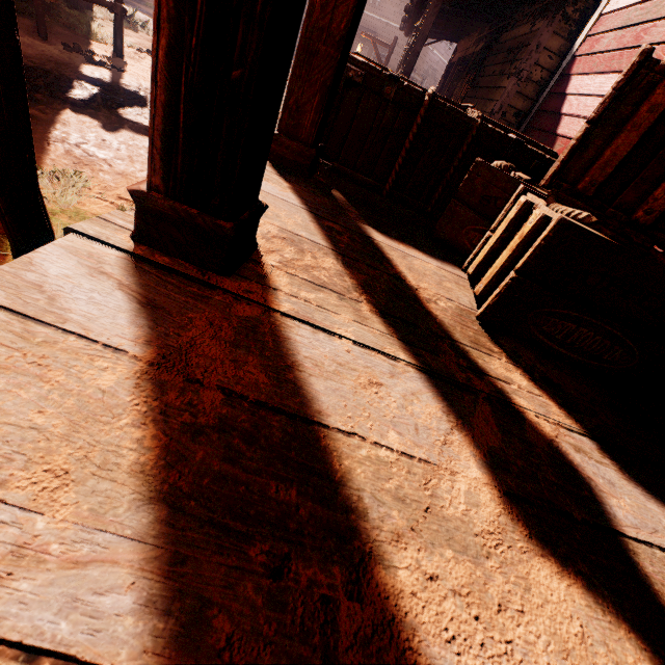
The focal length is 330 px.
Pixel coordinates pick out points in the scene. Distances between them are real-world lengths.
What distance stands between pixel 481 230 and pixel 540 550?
2098 mm

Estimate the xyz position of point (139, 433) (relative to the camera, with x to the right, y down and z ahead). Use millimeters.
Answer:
(-404, 212, 697)

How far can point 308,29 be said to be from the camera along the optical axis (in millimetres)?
2037

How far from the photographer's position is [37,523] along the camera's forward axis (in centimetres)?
54

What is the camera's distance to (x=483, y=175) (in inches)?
89.7

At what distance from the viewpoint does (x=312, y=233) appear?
180 centimetres

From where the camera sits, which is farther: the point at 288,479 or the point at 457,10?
the point at 457,10

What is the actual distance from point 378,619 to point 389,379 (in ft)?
2.10

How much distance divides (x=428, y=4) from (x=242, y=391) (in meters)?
10.4

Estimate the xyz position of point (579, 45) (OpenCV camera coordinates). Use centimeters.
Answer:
(323, -376, 435)

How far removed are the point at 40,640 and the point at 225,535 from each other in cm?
26

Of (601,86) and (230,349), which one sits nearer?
(230,349)

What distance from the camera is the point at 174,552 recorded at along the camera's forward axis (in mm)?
574

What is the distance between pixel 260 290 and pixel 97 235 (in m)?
0.55

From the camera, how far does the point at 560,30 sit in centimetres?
541

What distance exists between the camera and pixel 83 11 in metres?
9.92

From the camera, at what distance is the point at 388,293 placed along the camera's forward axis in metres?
1.63

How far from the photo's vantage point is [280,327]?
1.12m

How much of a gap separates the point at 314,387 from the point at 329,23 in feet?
7.46

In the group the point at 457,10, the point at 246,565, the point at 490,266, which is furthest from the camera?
the point at 457,10

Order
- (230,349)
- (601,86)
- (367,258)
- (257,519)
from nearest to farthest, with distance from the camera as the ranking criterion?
1. (257,519)
2. (230,349)
3. (367,258)
4. (601,86)

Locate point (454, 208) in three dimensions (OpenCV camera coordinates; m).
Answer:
(0.90, -0.92, 2.45)
